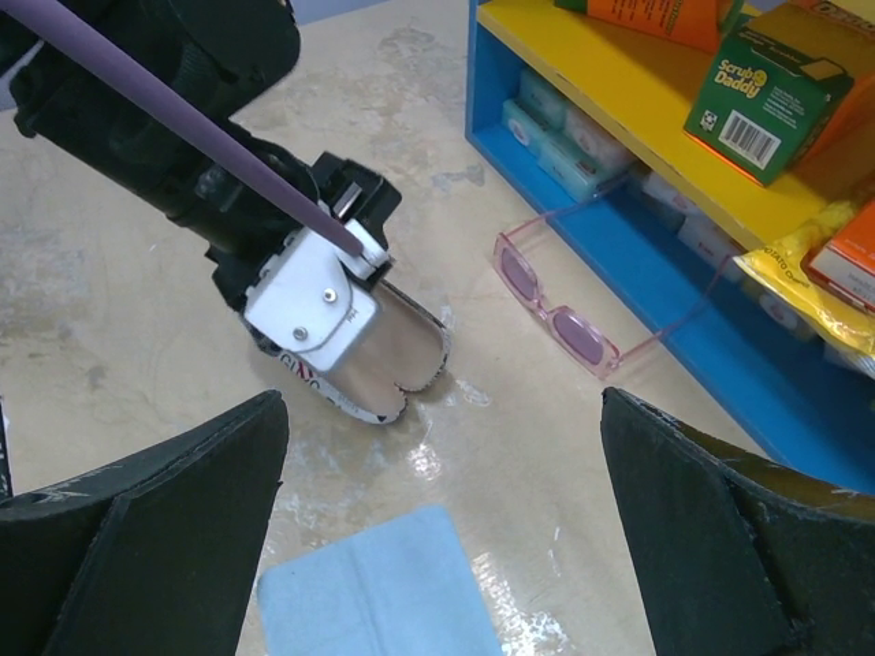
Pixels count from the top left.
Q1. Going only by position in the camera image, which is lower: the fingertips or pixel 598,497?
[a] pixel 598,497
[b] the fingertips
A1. a

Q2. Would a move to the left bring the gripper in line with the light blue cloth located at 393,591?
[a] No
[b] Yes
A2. b

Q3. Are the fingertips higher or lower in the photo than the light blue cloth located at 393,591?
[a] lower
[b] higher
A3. b

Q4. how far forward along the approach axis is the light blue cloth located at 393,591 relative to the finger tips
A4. 13mm

